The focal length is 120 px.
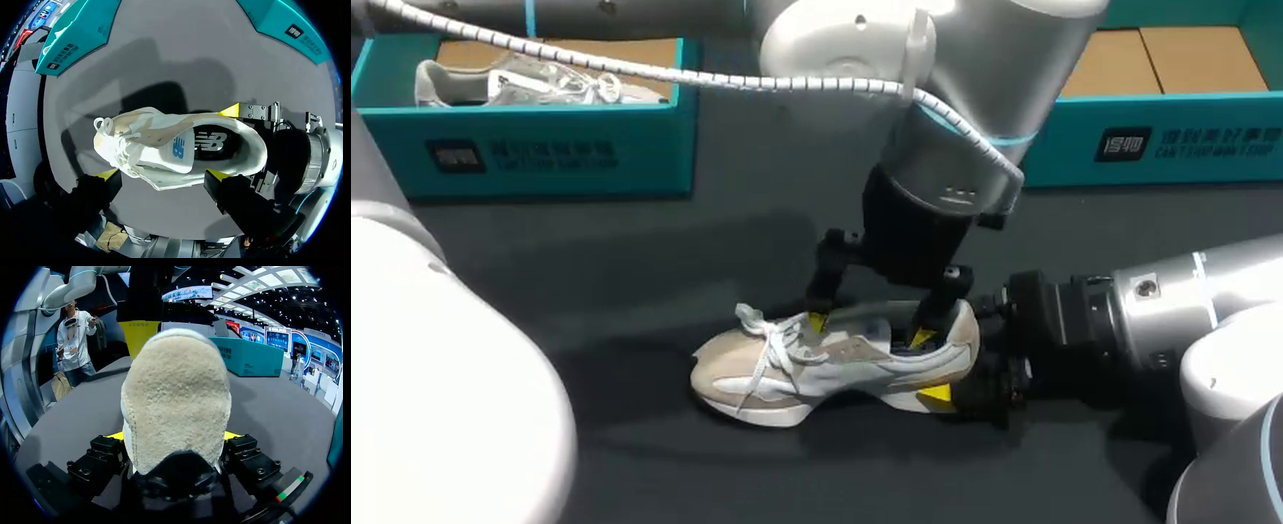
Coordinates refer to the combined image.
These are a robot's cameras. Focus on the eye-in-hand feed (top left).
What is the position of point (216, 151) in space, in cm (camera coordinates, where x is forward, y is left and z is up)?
(16.4, -6.9, -3.4)

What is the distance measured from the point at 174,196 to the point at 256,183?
17.9 centimetres

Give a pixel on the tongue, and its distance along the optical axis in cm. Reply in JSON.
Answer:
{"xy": [177, 148], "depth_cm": 12.8}

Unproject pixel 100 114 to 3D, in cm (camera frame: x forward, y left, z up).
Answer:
(25.0, 17.9, 3.7)

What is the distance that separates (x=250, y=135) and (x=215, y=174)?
0.06 m

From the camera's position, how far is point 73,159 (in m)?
0.30

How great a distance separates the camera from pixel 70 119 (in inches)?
11.16

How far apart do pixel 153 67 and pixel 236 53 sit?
18.0cm

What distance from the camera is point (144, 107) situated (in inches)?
8.81

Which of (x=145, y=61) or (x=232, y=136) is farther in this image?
(x=145, y=61)

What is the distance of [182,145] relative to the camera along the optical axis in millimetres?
130

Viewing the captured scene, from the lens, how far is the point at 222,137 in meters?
0.16

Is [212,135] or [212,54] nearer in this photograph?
[212,135]

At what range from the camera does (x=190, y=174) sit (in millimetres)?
133

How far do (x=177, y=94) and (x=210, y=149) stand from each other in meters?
0.12

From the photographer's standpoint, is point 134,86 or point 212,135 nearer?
point 212,135

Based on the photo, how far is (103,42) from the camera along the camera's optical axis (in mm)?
218

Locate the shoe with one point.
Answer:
(161, 143)

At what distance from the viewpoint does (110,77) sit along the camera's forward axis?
23.3cm
